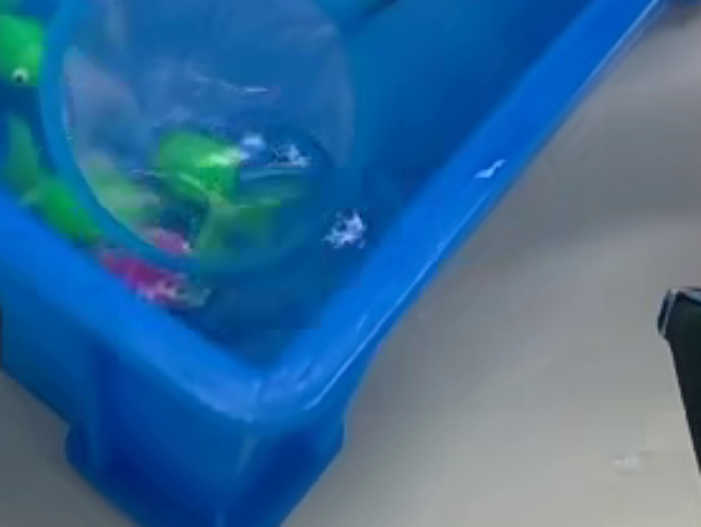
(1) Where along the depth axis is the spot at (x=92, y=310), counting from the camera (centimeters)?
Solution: 14.5
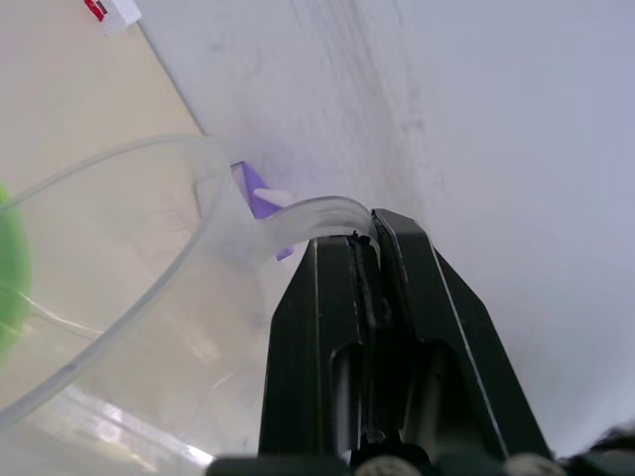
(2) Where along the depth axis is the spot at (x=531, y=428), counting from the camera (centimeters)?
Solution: 6.2
